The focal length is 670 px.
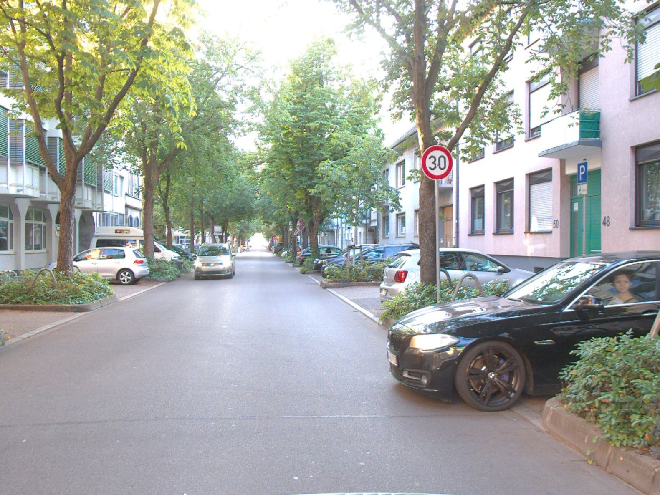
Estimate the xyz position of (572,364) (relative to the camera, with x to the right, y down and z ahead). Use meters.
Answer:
(2.10, 0.97, 5.79)

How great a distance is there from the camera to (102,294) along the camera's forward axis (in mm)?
18266

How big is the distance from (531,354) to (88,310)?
41.9ft

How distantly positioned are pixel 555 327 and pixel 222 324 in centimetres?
808

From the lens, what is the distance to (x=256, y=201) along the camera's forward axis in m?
78.0

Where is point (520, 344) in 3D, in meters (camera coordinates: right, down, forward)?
(1.85, 0.89, 6.49)

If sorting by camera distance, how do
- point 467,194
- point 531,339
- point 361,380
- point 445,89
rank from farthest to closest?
point 467,194 > point 445,89 > point 361,380 > point 531,339

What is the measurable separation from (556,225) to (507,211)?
5653mm

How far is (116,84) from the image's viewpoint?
19.8 metres

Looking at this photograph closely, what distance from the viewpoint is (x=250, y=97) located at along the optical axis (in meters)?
31.1

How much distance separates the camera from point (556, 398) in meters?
6.10

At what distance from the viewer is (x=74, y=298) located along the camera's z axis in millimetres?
16769

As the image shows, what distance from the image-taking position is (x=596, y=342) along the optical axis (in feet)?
18.0

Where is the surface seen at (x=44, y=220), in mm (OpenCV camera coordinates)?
(-14750, -1351, 35206)

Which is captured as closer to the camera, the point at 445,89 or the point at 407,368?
the point at 407,368

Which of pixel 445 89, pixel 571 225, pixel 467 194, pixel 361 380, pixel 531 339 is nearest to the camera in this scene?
pixel 531 339

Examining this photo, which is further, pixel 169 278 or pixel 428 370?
pixel 169 278

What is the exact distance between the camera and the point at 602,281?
8.09 m

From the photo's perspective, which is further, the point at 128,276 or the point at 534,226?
the point at 128,276

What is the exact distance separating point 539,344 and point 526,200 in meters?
17.4

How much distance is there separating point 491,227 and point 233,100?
493 inches

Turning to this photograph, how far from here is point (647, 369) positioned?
4857mm

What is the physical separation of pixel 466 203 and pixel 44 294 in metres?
18.7
